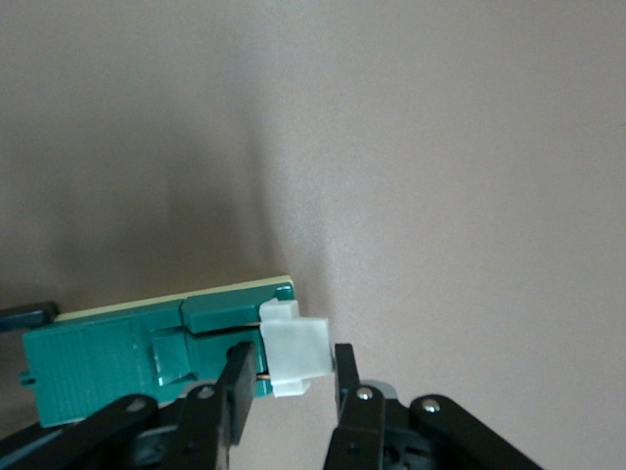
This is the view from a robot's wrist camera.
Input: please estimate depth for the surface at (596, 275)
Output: 9.5 inches.
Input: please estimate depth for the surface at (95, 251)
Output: 7.6 inches.
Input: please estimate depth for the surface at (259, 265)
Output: 8.1 inches.
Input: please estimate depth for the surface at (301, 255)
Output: 8.3 inches.
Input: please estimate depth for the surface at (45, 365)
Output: 6.5 inches.
